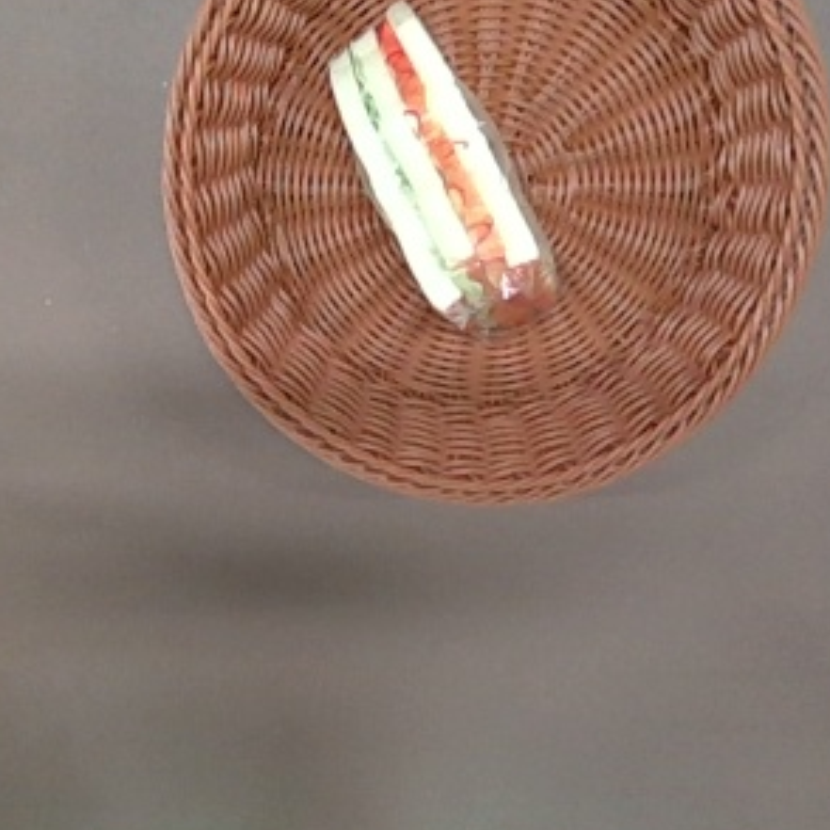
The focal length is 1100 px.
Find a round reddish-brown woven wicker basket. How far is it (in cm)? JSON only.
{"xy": [622, 23], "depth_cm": 49.1}
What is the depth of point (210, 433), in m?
0.587
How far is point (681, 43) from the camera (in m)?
0.493
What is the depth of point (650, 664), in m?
0.622
